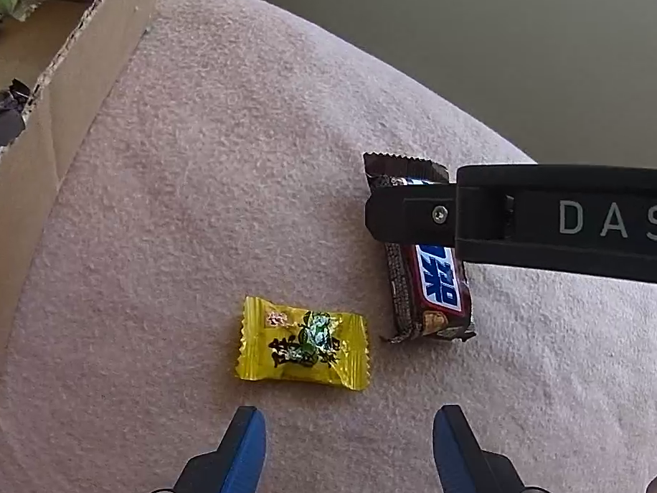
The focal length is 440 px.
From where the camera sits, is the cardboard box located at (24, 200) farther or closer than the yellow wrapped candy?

closer

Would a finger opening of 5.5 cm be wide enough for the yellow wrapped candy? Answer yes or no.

Yes.

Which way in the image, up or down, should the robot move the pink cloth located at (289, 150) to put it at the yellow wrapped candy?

down

